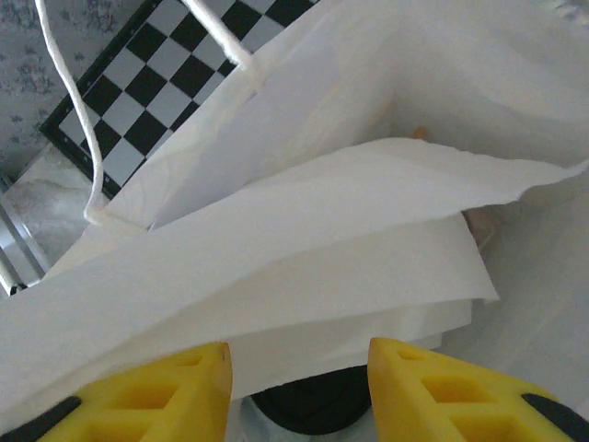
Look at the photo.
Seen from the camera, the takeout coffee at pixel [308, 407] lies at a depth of 21 cm.
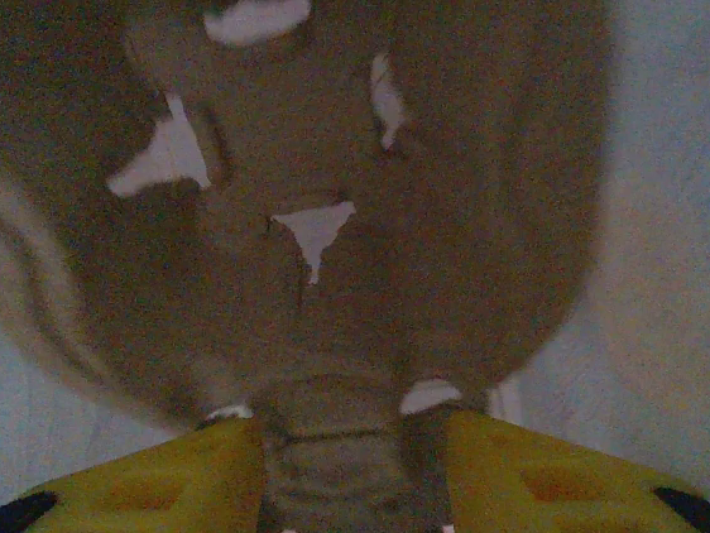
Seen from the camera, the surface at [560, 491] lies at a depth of 7 cm.
